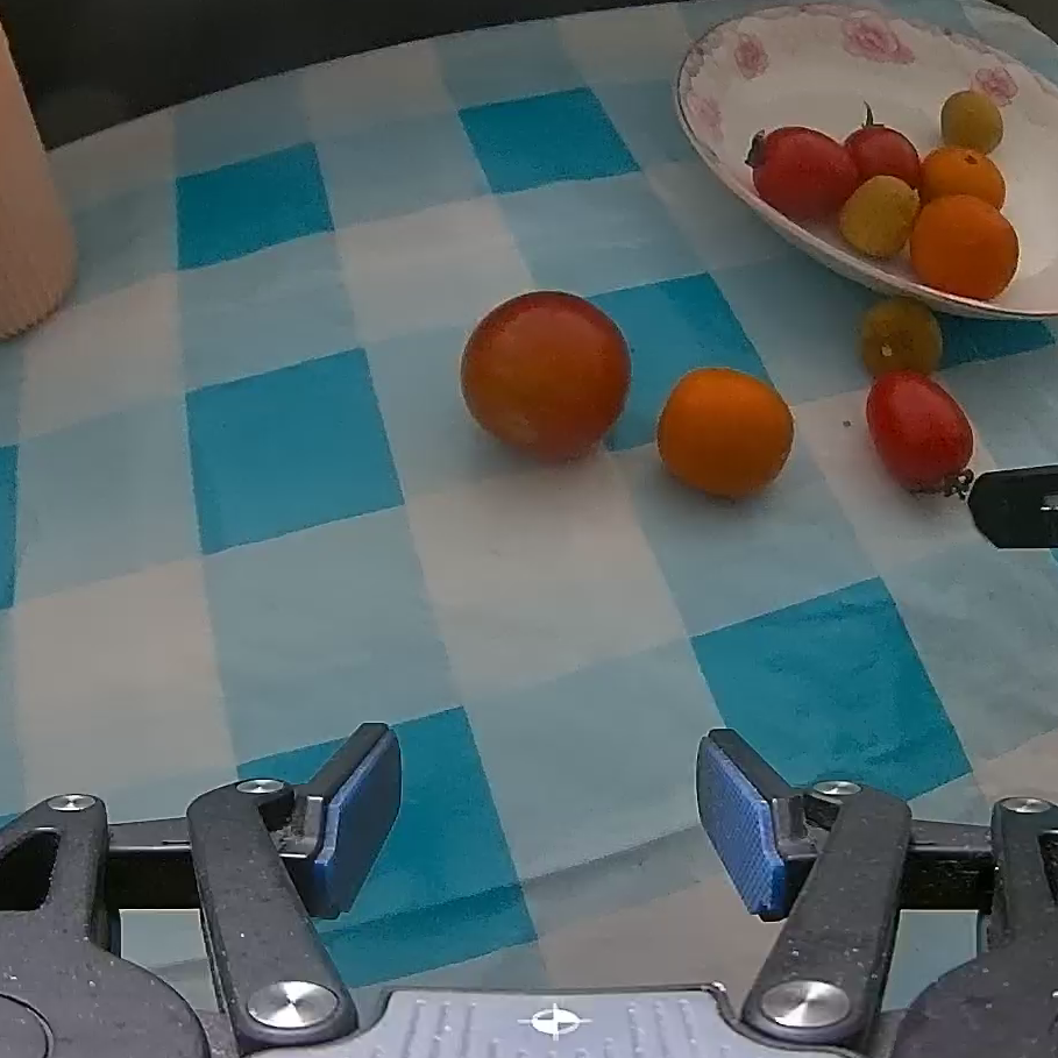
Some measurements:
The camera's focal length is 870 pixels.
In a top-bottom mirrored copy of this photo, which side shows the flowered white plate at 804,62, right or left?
Right
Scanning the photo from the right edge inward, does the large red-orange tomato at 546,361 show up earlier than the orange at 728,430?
No
